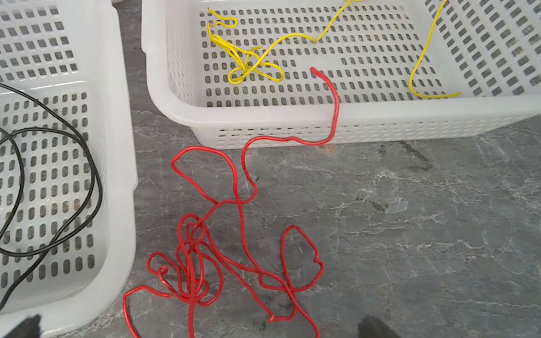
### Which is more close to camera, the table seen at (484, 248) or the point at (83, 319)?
the point at (83, 319)

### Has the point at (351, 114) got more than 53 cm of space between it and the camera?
no

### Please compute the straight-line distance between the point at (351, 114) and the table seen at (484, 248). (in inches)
about 7.4 in

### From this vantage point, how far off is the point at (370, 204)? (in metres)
about 0.319 m

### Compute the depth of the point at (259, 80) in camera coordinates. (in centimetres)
about 34.4 cm

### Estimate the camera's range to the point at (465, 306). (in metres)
about 0.298 m

